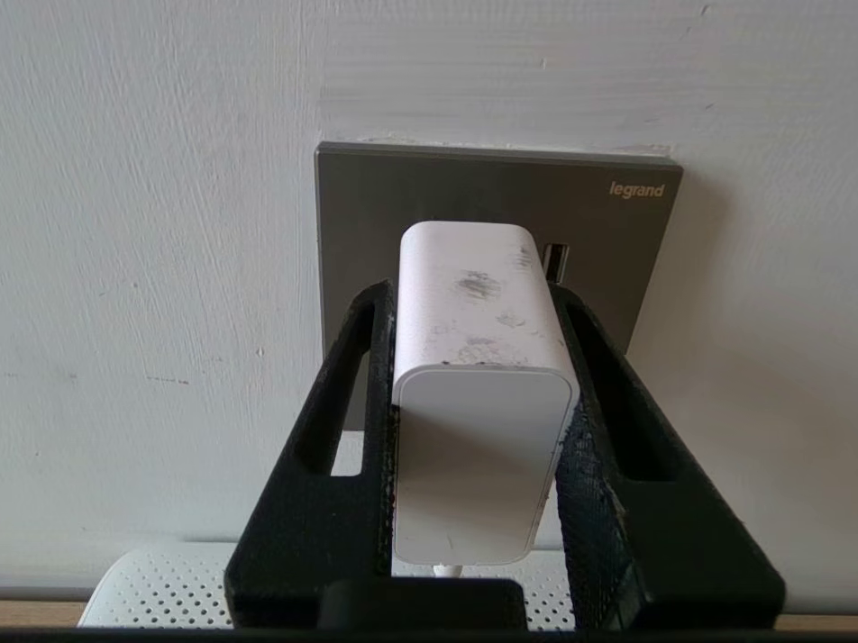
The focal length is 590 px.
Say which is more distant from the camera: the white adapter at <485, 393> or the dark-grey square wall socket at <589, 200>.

Looks like the dark-grey square wall socket.

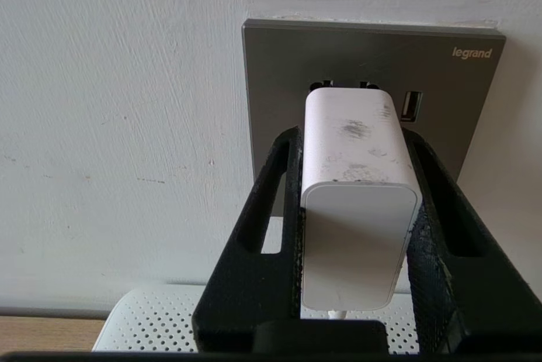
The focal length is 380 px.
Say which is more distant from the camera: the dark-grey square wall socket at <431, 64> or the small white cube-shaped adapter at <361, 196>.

Looks like the dark-grey square wall socket.

